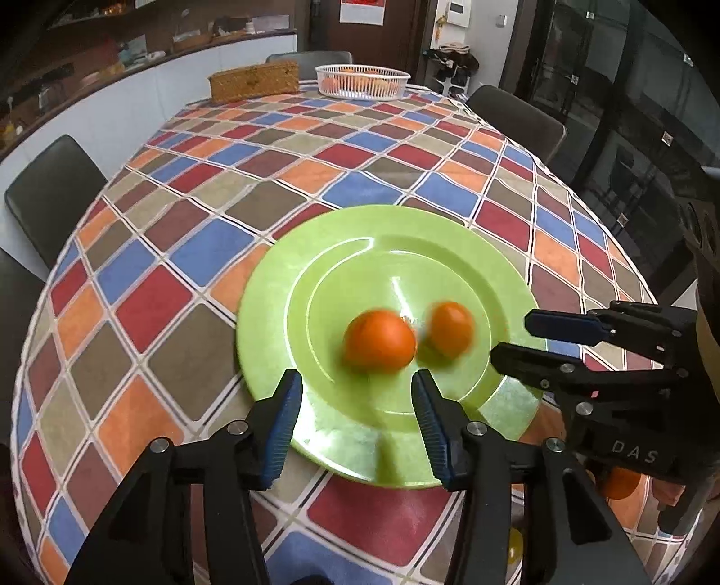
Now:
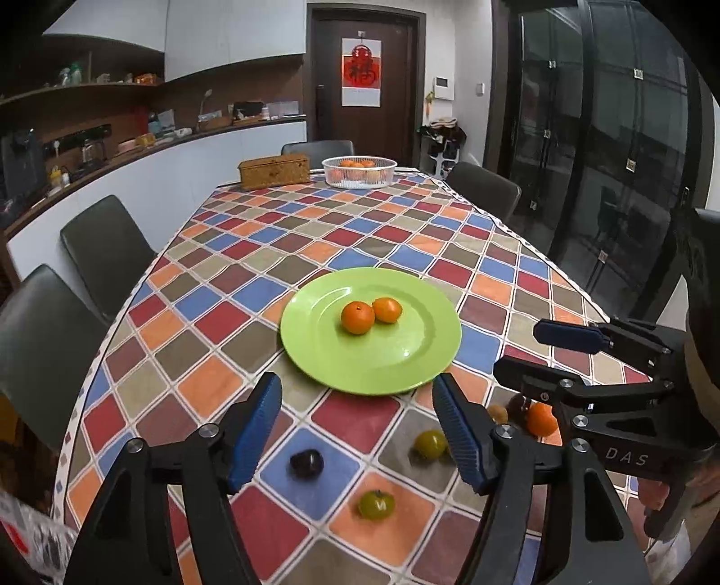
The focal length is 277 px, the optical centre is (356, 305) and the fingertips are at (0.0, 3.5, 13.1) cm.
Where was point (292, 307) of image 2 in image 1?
[261, 278]
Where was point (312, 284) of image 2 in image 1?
[296, 233]
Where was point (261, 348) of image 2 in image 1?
[208, 365]
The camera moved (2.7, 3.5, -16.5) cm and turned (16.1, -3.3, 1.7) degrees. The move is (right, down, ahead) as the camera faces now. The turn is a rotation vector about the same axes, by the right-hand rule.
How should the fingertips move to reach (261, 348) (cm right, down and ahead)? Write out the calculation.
Same point in image 1: (208, 365)
Lens distortion: significant, but it mostly cancels in the depth
Corrected for the turn = (208, 365) rotated by (-16.1, 3.3, -1.7) degrees = (216, 456)
Disparity in y = 456 − 348 = 108 px
Pixels from centre = 456 − 305 = 151 px
Depth = (focal length × move down − pixels from centre × move ahead) ÷ disparity = (277 × 3.5 − 151 × (-16.5)) ÷ 108 = (969.5 − (-2491.5)) ÷ 108 = 3461 ÷ 108 = 32.0 cm
Right of the camera ≈ -11.6 cm
Down from the camera ≈ 5.1 cm
From the fingertips = (right, down, depth) − fingertips = (-11.6, 5.1, 32.0) − (0.0, 3.5, 13.1) = (-11.6, 1.6, 18.9) cm
Between the fingers? no
